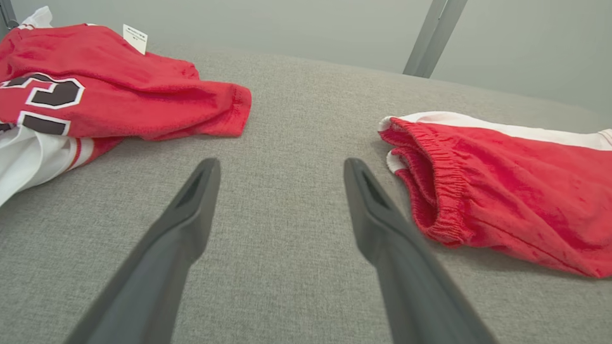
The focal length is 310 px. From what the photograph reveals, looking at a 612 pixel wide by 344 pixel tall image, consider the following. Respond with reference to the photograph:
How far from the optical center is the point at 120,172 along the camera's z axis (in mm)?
221

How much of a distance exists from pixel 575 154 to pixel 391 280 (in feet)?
1.231

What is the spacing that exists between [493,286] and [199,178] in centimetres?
21.8

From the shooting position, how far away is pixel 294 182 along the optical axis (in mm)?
249

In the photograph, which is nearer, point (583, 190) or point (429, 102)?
point (583, 190)

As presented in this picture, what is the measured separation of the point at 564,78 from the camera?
0.825m

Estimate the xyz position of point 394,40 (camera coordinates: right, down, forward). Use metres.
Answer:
(0.209, -0.314, 0.736)

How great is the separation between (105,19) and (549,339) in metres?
0.896

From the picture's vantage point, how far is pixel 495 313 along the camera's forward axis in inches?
8.31

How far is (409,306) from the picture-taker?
0.066 m

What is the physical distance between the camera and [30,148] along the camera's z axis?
0.576 ft

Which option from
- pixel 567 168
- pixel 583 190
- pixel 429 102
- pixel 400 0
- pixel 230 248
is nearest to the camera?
pixel 230 248

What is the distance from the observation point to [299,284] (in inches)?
7.68

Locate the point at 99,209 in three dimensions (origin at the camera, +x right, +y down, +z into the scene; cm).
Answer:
(-14.1, 2.6, 19.7)

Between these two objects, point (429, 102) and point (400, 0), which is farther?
point (400, 0)

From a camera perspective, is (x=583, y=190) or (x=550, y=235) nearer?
(x=550, y=235)

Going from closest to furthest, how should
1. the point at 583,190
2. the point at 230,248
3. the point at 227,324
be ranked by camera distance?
the point at 227,324
the point at 230,248
the point at 583,190

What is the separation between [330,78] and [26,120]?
0.325 m

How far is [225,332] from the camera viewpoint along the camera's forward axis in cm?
16.9

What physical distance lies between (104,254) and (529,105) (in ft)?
1.837

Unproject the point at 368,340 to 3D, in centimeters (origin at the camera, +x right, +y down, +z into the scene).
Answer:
(3.5, 9.6, 18.5)

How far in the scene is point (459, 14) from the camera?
2.320 ft

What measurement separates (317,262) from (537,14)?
83.8cm
